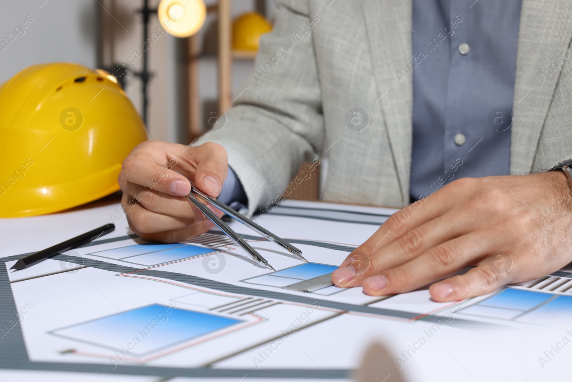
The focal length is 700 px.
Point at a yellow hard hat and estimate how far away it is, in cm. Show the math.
Location: (249, 31)
Endpoints: (233, 48), (262, 15)
Apparent span = √((262 − 233)² + (48 − 15)²) = 44 px
True span ≈ 19.0 cm
Distance from the camera = focal length × true span / apparent span = 700 × 19.0 / 44 = 302.3 cm
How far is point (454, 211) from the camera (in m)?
0.81
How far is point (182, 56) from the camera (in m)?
3.25
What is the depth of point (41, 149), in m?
1.13
